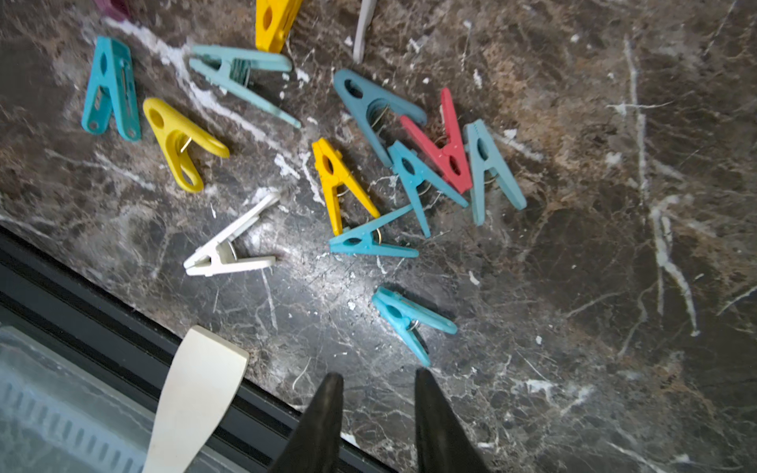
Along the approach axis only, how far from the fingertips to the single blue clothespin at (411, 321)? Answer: 7.3 centimeters
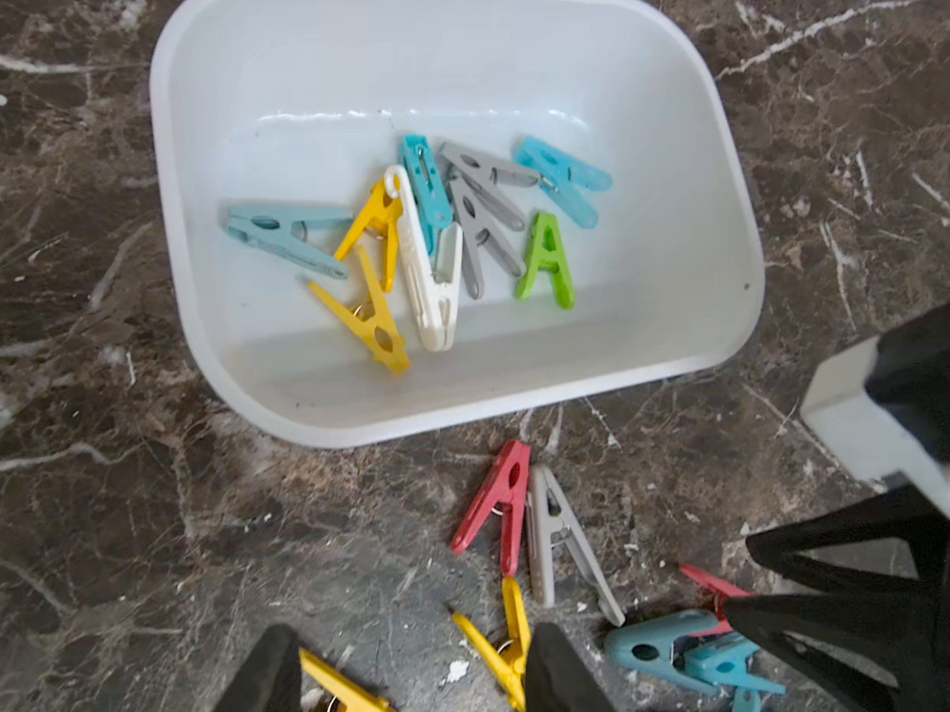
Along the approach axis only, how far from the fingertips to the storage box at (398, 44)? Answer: 19.7 centimeters
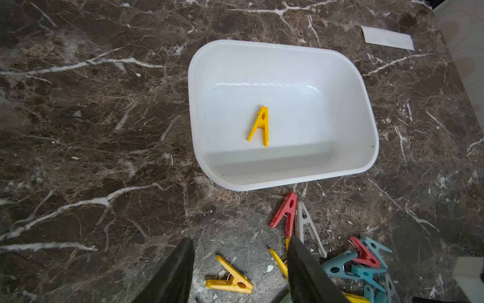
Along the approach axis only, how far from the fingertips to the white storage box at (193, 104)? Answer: 11.1 centimeters
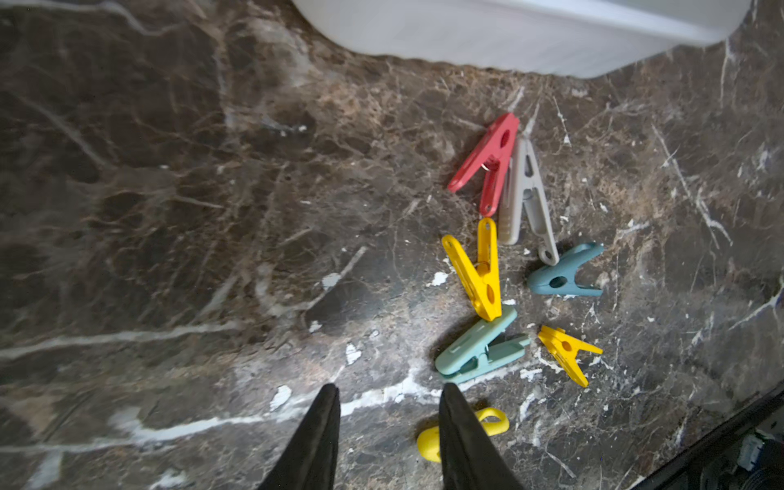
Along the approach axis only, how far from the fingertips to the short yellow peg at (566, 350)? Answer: 7.7 centimeters
